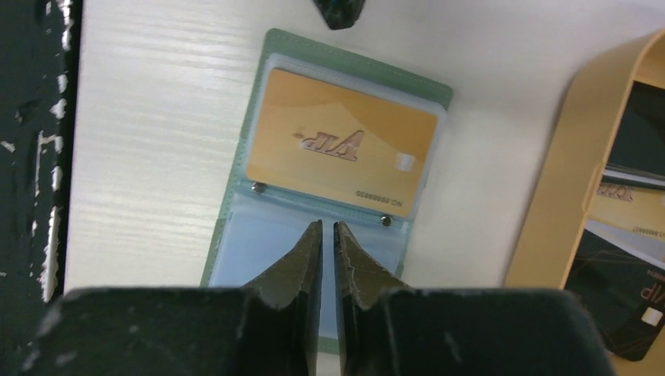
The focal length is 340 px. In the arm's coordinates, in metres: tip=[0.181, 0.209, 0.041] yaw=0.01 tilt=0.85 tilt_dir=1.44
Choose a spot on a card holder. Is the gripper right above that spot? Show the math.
Card holder: at (345, 117)
Where the gripper would land: (317, 217)
Error right in the image ≈ 0.011 m
Error up in the image ≈ 0.051 m
Image right, in the arm's axes = (cos(yaw), sin(yaw)) = (cos(0.01), sin(0.01)) = (1.000, 0.010)
Image up, in the arm's axes = (-sin(yaw), cos(yaw)) = (-0.010, 1.000)
Move = error right · image right + error up · image up = 0.011 · (1.000, 0.010) + 0.051 · (-0.010, 1.000) = (0.010, 0.051) m
Target = tip + move = (0.181, 0.209) + (0.010, 0.051) = (0.191, 0.260) m
Distance to move = √(0.010² + 0.051²) = 0.052 m
Lined up (within 0.02 m)? 0.052 ≥ 0.02, so no
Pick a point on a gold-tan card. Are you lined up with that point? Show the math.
Gold-tan card: at (343, 144)
Where the gripper would land: (317, 217)
Error right in the image ≈ 0.009 m
Error up in the image ≈ 0.038 m
Image right, in the arm's axes = (cos(yaw), sin(yaw)) = (cos(0.01), sin(0.01)) = (1.000, 0.010)
Image up, in the arm's axes = (-sin(yaw), cos(yaw)) = (-0.010, 1.000)
Move = error right · image right + error up · image up = 0.009 · (1.000, 0.010) + 0.038 · (-0.010, 1.000) = (0.009, 0.038) m
Target = tip + move = (0.181, 0.209) + (0.009, 0.038) = (0.190, 0.247) m
Distance to move = √(0.009² + 0.038²) = 0.039 m
Lined up (within 0.02 m)? 0.039 ≥ 0.02, so no
